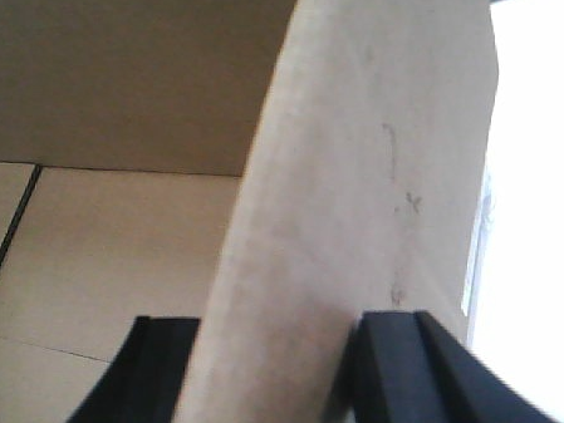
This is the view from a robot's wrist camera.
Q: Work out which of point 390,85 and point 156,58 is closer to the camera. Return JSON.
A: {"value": "point 390,85"}
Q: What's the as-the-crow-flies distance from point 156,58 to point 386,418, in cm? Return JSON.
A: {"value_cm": 22.3}
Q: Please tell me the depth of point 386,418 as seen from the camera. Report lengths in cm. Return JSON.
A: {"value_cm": 8.2}
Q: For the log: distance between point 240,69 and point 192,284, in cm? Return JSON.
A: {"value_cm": 13.4}
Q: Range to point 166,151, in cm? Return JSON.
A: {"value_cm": 35.0}
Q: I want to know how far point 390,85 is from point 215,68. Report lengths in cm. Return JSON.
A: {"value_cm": 15.4}
